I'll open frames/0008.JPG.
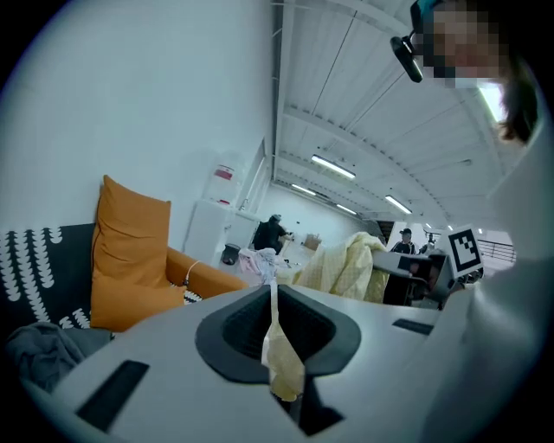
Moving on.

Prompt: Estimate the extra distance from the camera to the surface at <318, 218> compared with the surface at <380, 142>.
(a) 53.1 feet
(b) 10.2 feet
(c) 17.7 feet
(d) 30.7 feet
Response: b

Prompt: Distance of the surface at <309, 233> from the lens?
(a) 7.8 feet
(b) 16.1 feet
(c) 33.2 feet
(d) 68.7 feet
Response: b

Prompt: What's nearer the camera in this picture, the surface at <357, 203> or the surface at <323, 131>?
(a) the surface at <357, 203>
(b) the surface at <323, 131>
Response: b

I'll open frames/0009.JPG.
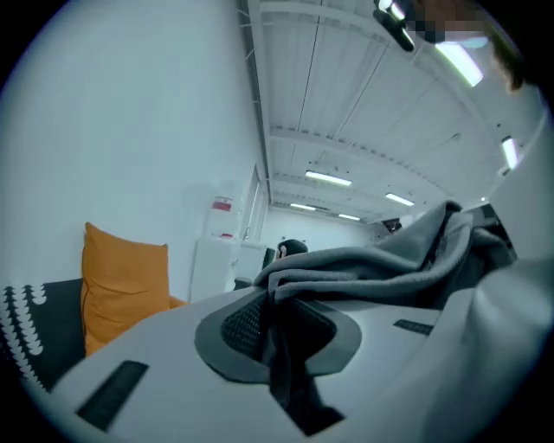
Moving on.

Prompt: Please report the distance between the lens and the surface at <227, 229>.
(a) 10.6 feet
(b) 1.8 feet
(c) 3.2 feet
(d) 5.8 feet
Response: c

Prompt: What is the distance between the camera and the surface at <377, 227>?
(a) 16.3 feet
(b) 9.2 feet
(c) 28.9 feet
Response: a

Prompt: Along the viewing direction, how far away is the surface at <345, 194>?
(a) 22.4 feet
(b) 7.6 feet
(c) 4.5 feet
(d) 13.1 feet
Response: d

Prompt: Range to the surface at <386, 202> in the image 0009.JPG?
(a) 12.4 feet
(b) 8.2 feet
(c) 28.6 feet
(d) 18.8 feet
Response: a

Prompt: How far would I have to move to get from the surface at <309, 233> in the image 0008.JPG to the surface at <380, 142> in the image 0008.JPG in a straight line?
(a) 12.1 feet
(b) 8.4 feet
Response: a

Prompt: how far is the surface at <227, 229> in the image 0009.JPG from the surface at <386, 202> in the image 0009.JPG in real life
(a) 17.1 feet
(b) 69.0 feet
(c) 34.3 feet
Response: a

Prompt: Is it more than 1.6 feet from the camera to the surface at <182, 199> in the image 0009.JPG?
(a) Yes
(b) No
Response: a

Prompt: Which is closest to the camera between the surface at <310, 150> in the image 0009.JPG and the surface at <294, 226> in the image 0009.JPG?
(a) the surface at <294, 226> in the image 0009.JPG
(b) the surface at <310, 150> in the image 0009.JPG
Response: b

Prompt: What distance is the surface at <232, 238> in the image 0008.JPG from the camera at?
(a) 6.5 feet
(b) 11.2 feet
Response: a

